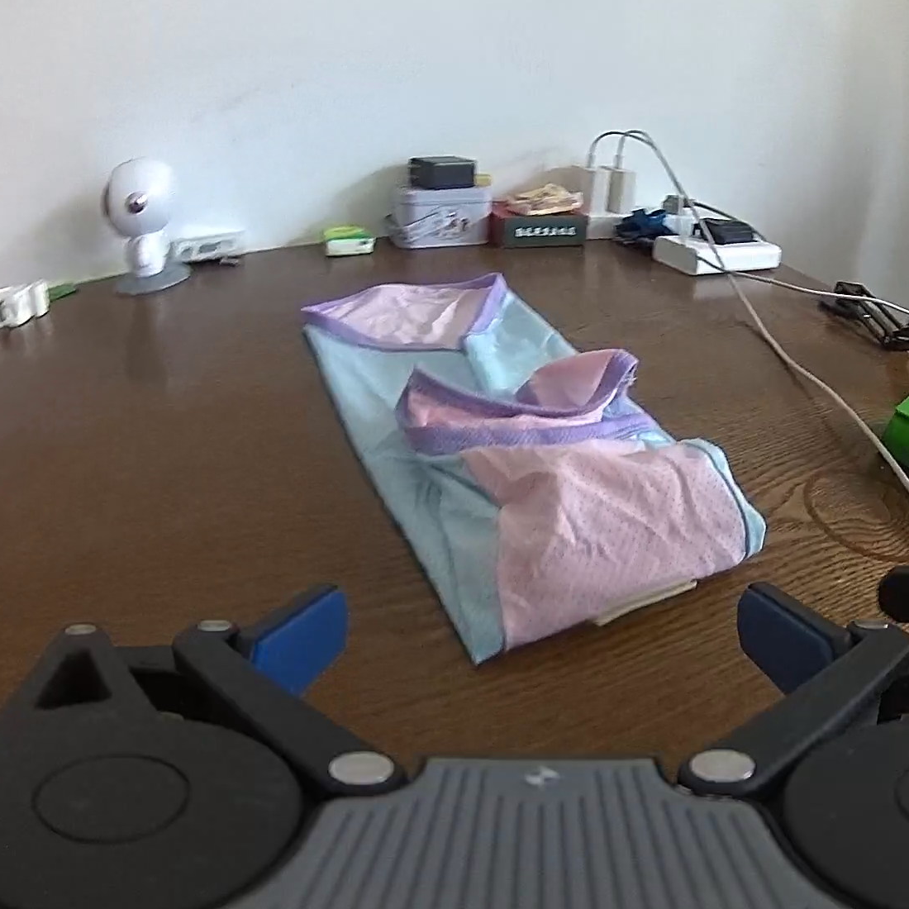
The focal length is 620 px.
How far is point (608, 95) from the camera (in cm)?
71.2
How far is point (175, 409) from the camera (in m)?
0.33
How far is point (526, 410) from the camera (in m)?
0.28
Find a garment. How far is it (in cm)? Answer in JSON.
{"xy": [543, 502], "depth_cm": 22.0}
